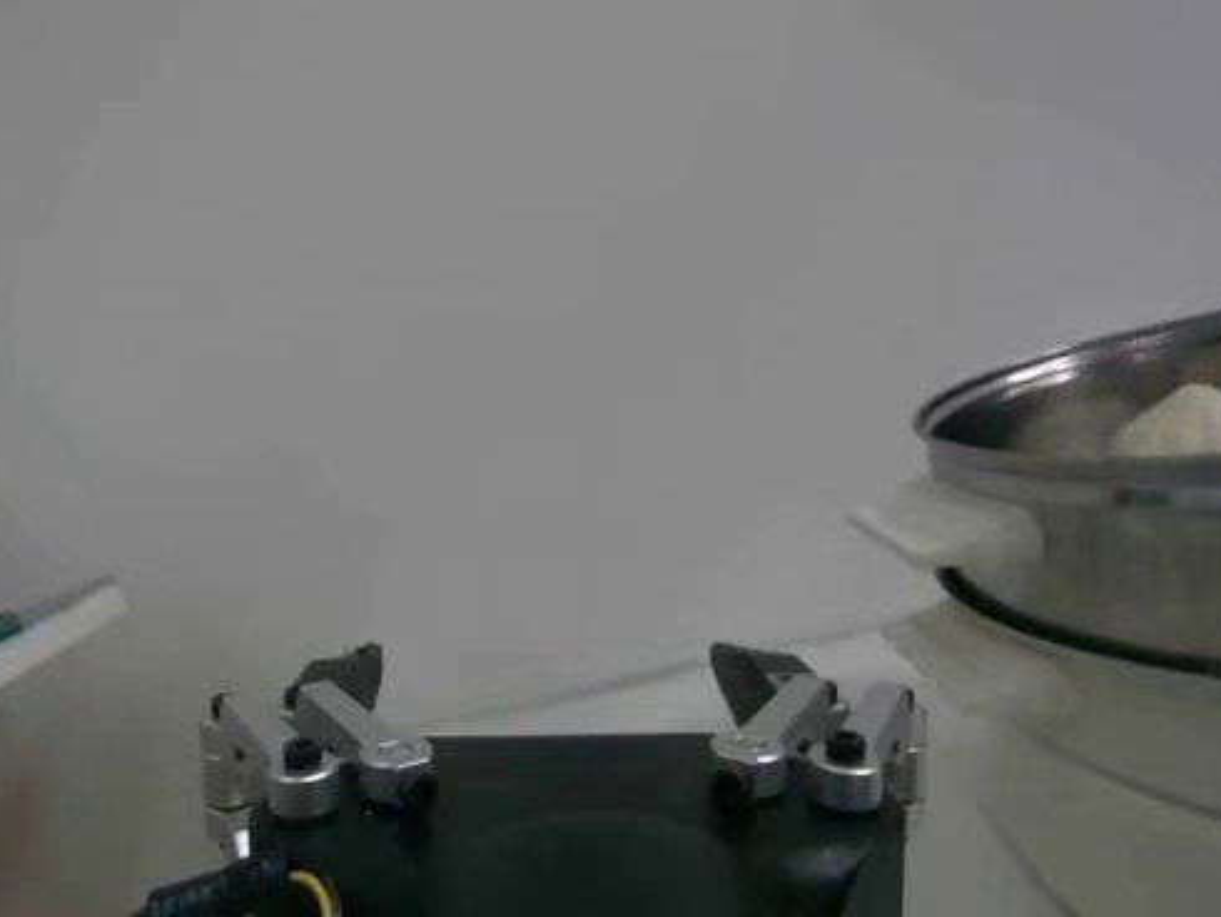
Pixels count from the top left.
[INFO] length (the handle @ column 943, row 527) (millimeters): 71
